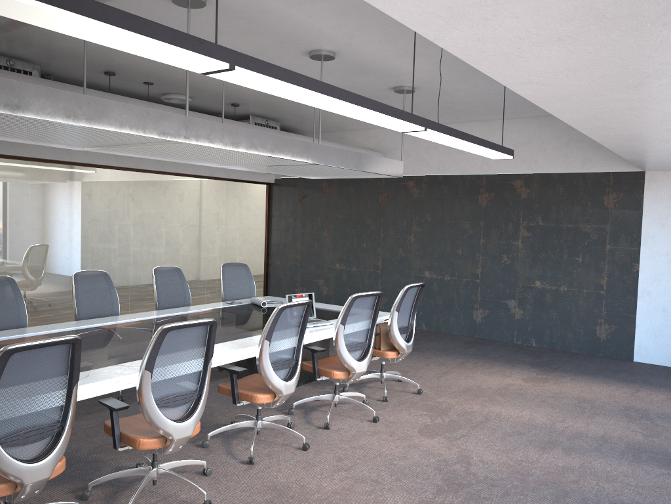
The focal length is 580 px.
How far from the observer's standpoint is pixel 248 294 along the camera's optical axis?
7479 mm

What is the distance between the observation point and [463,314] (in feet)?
30.2

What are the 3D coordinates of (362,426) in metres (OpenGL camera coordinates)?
(0.23, -1.50, -4.99)

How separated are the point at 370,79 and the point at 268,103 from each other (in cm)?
205

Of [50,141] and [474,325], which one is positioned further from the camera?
[474,325]

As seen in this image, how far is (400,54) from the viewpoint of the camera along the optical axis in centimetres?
553

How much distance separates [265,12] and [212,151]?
124 centimetres

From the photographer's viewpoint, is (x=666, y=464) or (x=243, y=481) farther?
(x=666, y=464)

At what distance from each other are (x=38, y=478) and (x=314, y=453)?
2.07 meters

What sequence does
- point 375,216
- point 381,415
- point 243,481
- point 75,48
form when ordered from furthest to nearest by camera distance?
point 375,216, point 75,48, point 381,415, point 243,481

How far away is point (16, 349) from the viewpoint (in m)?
2.62

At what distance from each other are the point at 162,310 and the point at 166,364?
2807mm

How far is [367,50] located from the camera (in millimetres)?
5442

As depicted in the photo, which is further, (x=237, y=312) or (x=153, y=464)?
(x=237, y=312)

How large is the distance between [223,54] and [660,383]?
20.9 ft

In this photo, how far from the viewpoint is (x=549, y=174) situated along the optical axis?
840 centimetres

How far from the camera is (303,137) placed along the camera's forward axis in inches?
319

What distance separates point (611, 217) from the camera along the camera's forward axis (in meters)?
7.94

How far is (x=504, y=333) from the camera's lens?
348 inches

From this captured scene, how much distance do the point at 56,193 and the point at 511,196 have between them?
21.4 feet

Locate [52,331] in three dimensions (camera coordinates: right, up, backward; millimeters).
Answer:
(-2377, -669, -4884)

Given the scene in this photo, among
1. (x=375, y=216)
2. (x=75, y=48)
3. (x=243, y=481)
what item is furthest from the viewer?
(x=375, y=216)

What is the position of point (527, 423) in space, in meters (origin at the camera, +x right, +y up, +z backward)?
(1.73, -1.54, -5.21)
